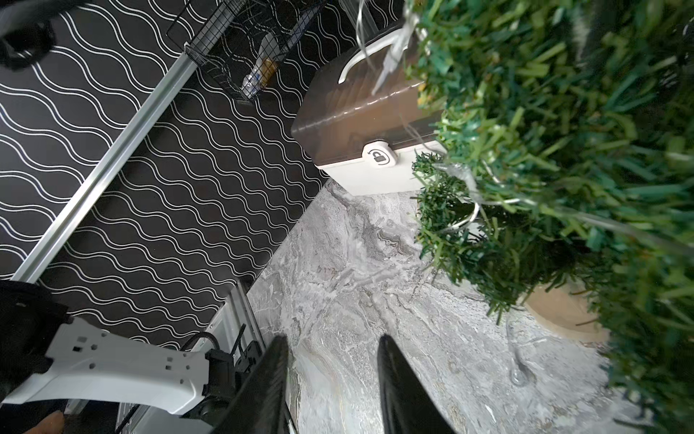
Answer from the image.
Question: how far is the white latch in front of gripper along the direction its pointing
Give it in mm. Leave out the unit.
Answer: 316

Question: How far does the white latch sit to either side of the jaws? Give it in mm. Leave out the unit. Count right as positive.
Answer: 60

